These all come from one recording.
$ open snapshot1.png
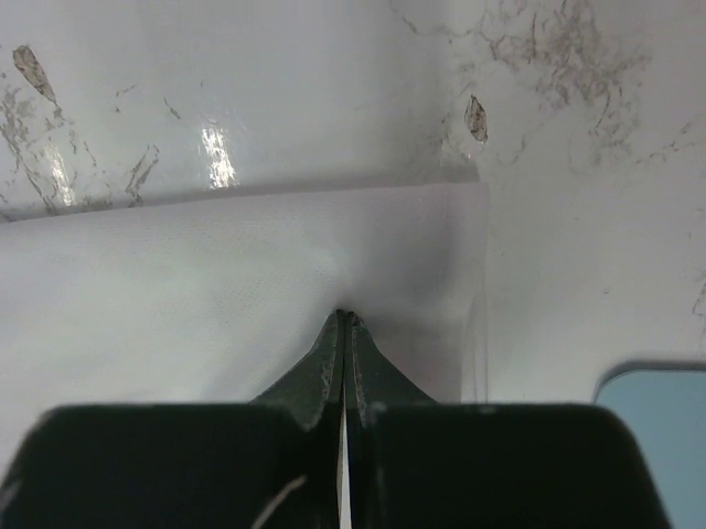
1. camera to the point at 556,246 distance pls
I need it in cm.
It's roughly 13.6 centimeters from the lens.
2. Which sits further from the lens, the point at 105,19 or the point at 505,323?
The point at 505,323.
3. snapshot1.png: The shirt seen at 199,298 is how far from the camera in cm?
Depth: 15.2 centimeters.
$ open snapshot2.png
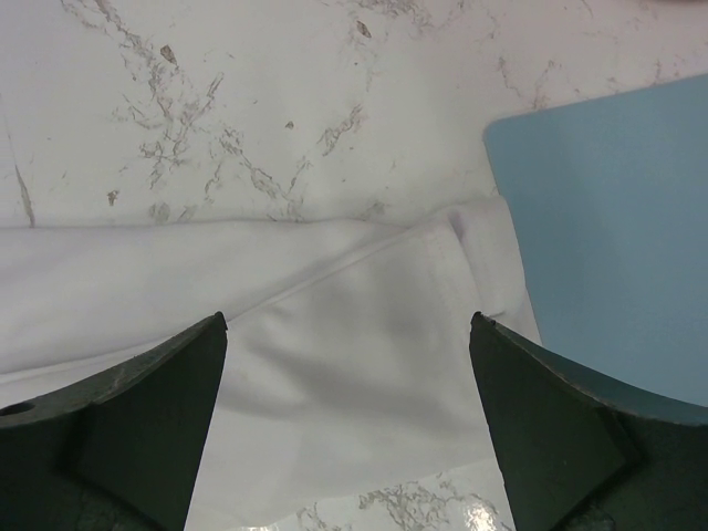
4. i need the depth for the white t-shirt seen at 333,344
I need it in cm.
Around 25.0 centimeters.
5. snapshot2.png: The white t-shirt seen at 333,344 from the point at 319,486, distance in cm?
7.8 centimeters or so.
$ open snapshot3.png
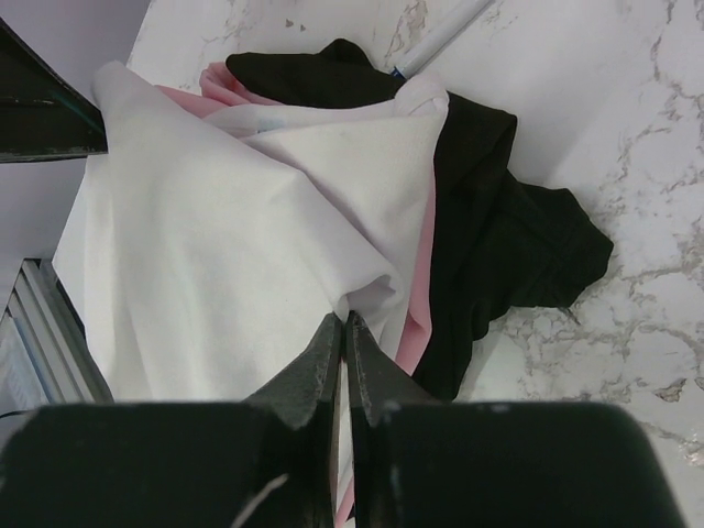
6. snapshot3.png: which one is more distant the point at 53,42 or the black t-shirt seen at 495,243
The point at 53,42.
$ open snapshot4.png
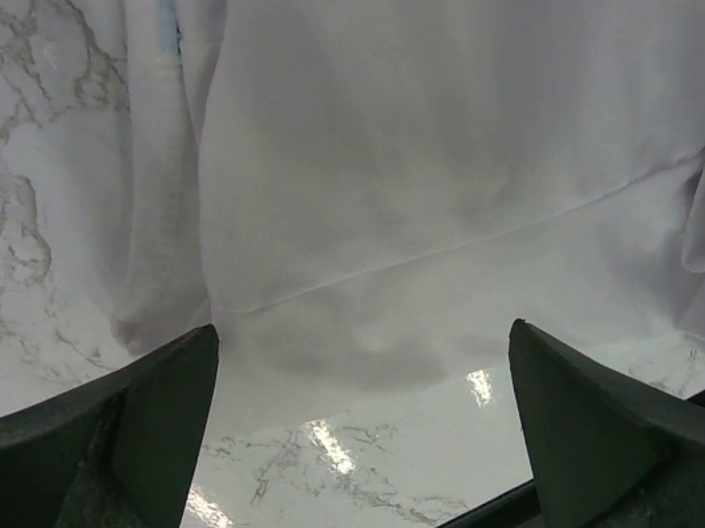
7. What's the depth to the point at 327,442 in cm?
22.8 centimeters, roughly.
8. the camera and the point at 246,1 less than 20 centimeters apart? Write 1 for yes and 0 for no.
1
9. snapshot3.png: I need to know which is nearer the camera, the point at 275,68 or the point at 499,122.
The point at 499,122 is the nearer one.
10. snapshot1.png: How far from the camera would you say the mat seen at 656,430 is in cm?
The depth is 15.9 centimeters.
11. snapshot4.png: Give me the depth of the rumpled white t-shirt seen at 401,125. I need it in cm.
Estimated at 16.2 centimeters.
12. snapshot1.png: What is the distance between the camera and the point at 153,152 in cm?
Its depth is about 13.1 centimeters.
